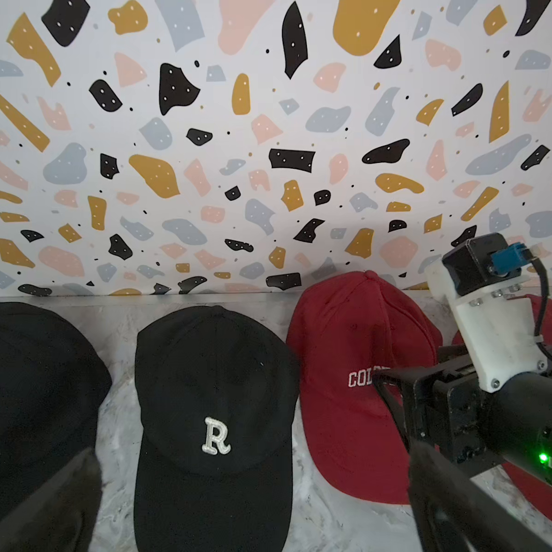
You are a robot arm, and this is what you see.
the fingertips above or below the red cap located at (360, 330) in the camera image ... below
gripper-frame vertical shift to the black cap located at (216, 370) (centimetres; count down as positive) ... 11.6
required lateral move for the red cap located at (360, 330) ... right
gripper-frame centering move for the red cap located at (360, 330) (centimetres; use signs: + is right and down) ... 12.1, 10.7
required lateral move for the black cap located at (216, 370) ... left
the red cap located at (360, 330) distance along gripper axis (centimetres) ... 22.3
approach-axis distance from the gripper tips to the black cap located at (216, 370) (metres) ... 0.171
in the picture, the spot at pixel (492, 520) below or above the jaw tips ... below
